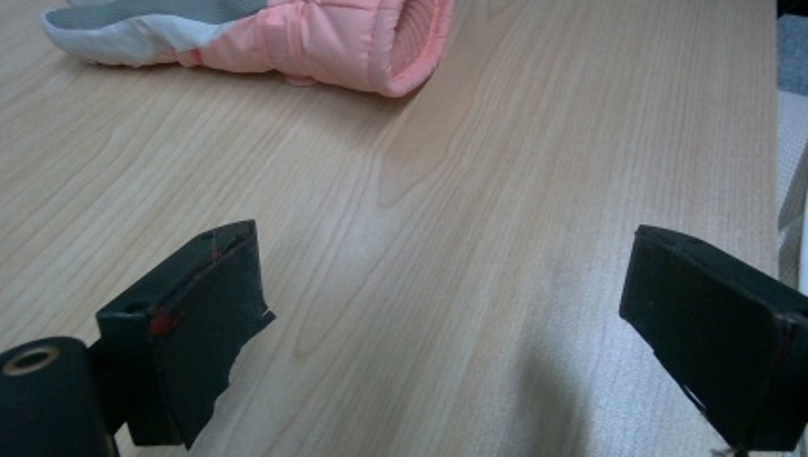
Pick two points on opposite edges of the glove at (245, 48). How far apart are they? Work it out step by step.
Physical size ~ 18.3 cm
Endpoints: (61, 48), (443, 48)
Apparent size = 443 - 61 = 382 px
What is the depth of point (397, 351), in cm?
12.2
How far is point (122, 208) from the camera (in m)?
0.159
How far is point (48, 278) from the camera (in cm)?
14.4
